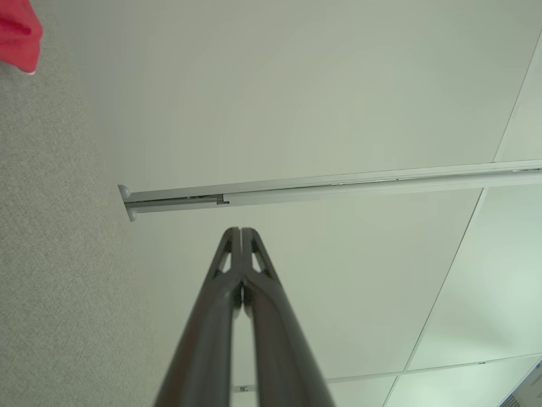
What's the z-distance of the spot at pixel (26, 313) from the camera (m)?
0.175 metres.

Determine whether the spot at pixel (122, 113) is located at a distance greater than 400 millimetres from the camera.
Yes.

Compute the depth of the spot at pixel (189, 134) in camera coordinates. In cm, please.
68.3 centimetres.

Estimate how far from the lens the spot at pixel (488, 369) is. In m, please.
1.444 metres.

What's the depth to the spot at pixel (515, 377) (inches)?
59.3 inches.

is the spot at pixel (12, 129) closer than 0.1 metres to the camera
No.

